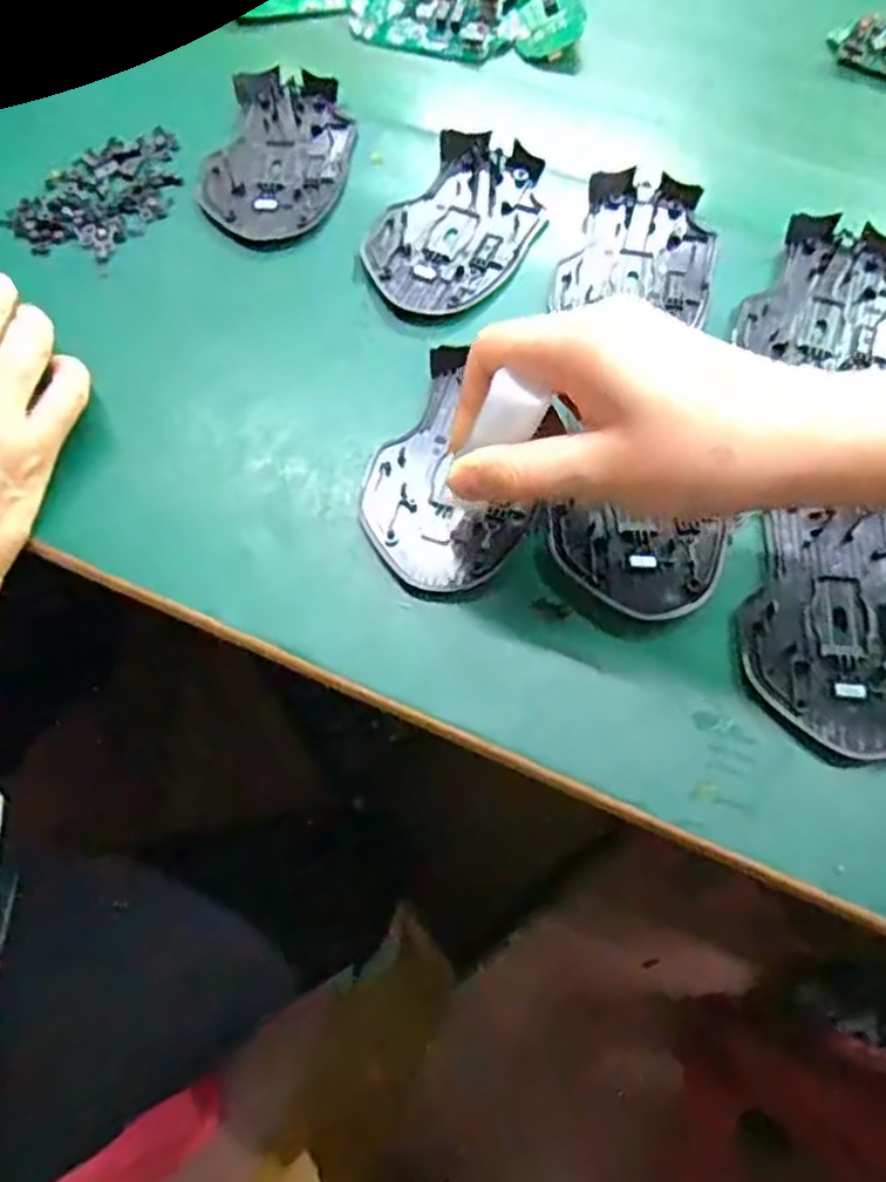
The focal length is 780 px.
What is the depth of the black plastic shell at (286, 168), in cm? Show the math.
Opposite edges: (276, 66), (276, 245)
Real size ≈ 9.5 cm
Size in the image = 245 - 66 = 179 px
Distance from the camera = focal length * real size / size in the image = 780 * 9.5 / 179 = 41.4 cm
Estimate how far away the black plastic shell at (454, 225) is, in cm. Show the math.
Opposite edges: (518, 141), (396, 313)
Real size ≈ 10.6 cm
Size in the image = sqrt((518 - 396)^2 + (313 - 141)^2) = 211 px
Distance from the camera = focal length * real size / size in the image = 780 * 10.6 / 211 = 39.2 cm
